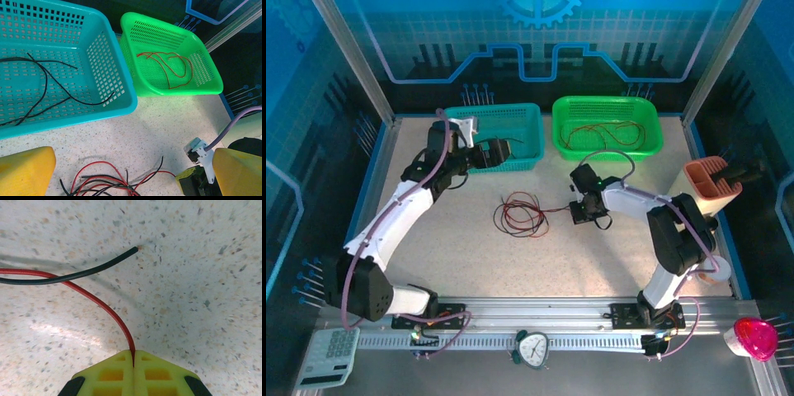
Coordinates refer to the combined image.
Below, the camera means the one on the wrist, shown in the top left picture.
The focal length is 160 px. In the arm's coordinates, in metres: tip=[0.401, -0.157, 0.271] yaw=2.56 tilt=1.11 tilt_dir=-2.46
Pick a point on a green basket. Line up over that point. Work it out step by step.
Green basket: pixel (141, 88)
Where the gripper would land: (58, 180)
Error right in the image: about 0.132 m
Error up in the image: about 0.204 m
Image right, in the arm's axes = (cos(yaw), sin(yaw)) = (cos(2.56), sin(2.56)) = (-0.836, 0.549)
Image up, in the arm's axes = (-sin(yaw), cos(yaw)) = (-0.549, -0.836)
Move = error right * image right + error up * image up = 0.132 * (-0.836, 0.549) + 0.204 * (-0.549, -0.836) = (-0.222, -0.098) m
Target = tip + move = (0.401, -0.157) + (-0.222, -0.098) = (0.179, -0.255) m
Distance to move = sqrt((-0.222)^2 + (-0.098)^2) = 0.243 m
Lined up already (within 0.02 m)? 0.243 >= 0.02, so no
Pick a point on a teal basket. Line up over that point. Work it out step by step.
Teal basket: pixel (119, 88)
Where the gripper would land: (58, 180)
Error right in the image: about 0.067 m
Error up in the image: about 0.175 m
Image right, in the arm's axes = (cos(yaw), sin(yaw)) = (cos(2.56), sin(2.56)) = (-0.836, 0.549)
Image up, in the arm's axes = (-sin(yaw), cos(yaw)) = (-0.549, -0.836)
Move = error right * image right + error up * image up = 0.067 * (-0.836, 0.549) + 0.175 * (-0.549, -0.836) = (-0.152, -0.110) m
Target = tip + move = (0.401, -0.157) + (-0.152, -0.110) = (0.249, -0.267) m
Distance to move = sqrt((-0.152)^2 + (-0.110)^2) = 0.188 m
Lined up already (within 0.02 m)? 0.188 >= 0.02, so no
